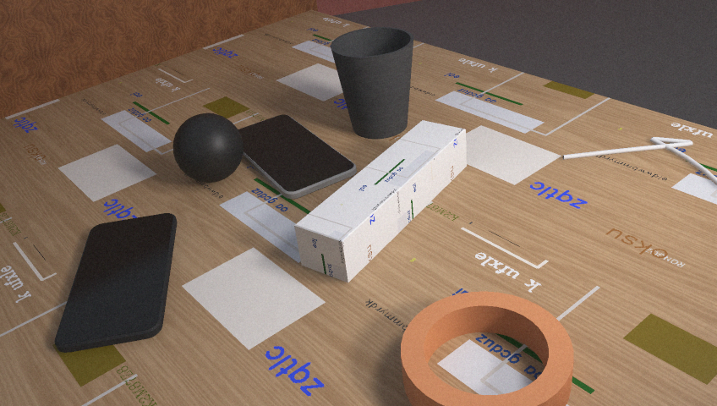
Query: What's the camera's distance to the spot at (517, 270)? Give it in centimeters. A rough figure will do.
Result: 52 cm
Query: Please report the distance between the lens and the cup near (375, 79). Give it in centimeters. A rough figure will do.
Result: 68 cm
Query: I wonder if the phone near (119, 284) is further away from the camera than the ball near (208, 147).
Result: no
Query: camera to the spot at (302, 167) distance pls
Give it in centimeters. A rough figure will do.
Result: 67 cm
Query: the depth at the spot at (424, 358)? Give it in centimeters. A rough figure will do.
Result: 43 cm
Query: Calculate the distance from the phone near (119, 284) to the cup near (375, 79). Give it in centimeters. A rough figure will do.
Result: 30 cm
